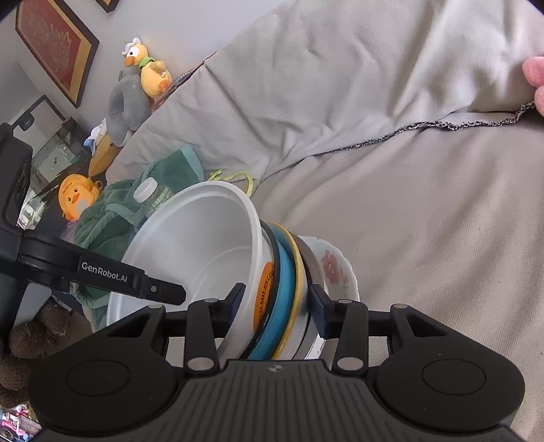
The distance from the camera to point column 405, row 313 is 83mm.
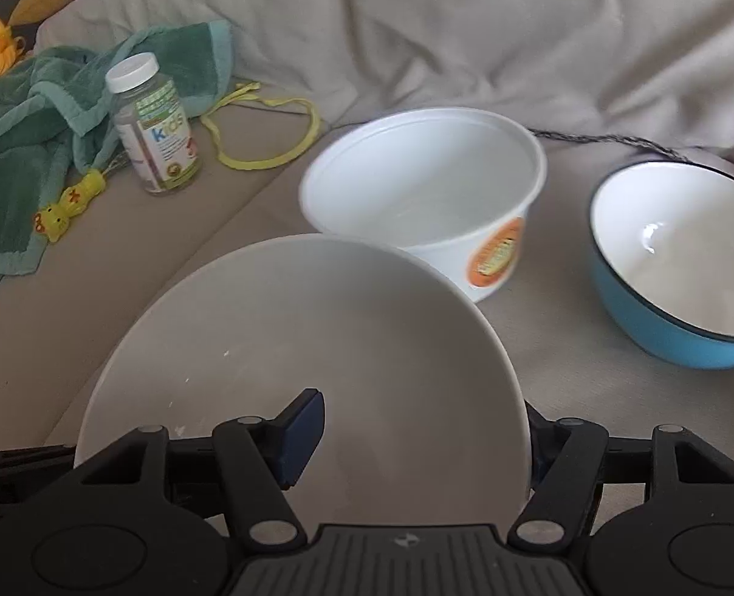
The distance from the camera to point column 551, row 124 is 393mm.
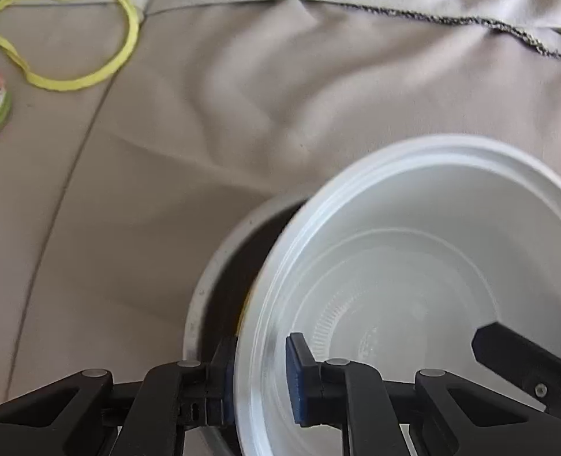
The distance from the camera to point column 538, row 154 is 310mm.
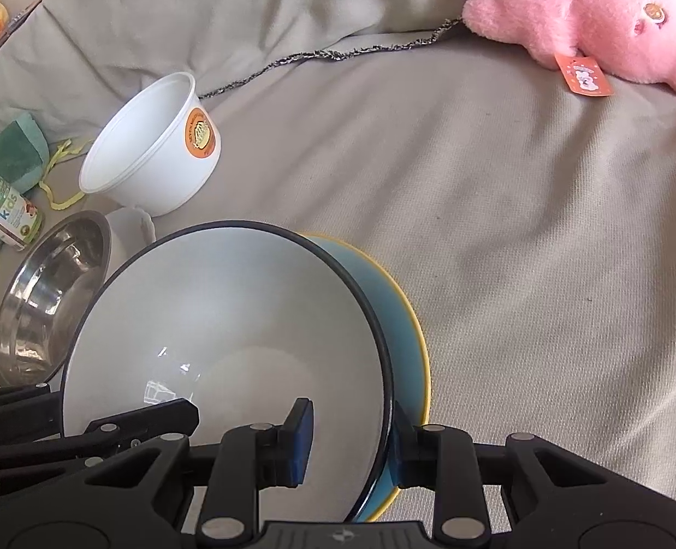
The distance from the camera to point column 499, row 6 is 282mm.
